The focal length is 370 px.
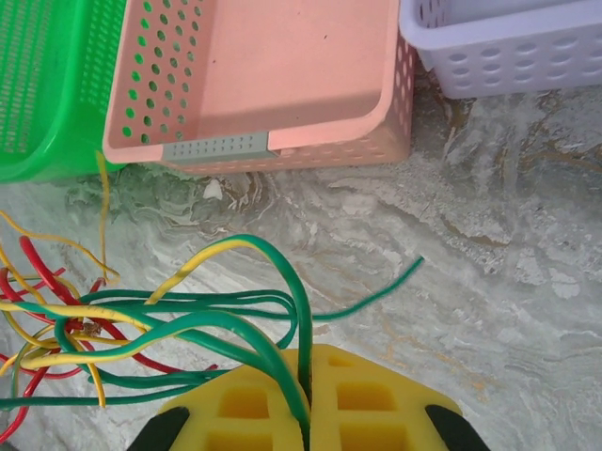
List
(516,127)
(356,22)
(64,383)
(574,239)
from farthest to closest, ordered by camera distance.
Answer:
(64,383) → (356,22) → (516,127) → (574,239)

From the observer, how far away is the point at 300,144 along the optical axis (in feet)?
0.604

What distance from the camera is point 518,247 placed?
20.3 centimetres

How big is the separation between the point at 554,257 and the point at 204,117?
286mm

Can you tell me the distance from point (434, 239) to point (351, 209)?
59mm

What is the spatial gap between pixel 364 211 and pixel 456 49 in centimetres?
11.6

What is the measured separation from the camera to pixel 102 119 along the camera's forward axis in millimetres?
308

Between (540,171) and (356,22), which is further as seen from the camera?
(356,22)

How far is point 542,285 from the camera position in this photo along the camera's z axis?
195mm

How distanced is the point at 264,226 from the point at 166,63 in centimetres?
16.0

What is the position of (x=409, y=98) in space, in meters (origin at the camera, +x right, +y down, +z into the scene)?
(0.065, -0.078, 0.222)

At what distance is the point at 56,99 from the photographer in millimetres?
457

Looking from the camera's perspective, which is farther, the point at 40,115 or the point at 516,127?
the point at 40,115

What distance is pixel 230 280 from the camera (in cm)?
29.2

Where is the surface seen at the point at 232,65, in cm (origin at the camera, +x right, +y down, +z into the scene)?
(-6.2, -14.4, 32.7)

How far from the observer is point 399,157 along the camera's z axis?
9.13 inches

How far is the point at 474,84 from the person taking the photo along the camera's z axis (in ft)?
0.679
